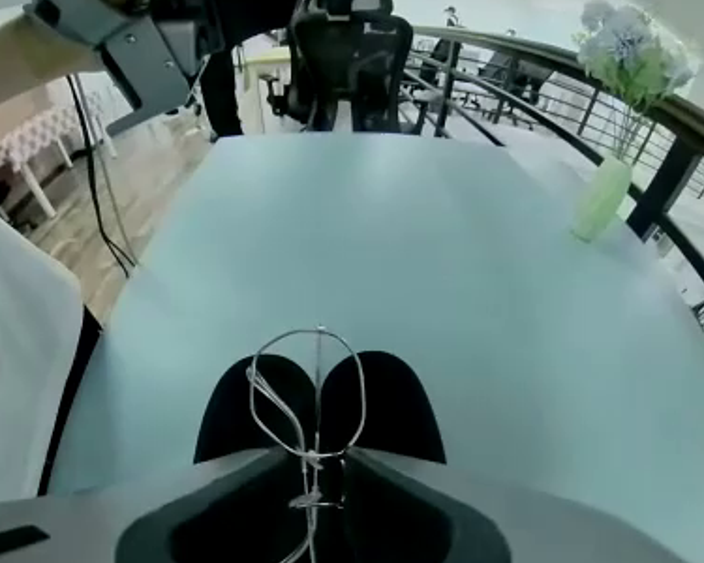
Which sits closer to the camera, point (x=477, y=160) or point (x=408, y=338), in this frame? Point (x=408, y=338).
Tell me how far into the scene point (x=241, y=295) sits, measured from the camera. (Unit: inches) 9.5 inches.
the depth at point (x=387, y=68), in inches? 40.1 inches.
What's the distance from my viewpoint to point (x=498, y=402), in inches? 7.7 inches.
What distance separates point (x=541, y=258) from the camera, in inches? 12.4 inches.
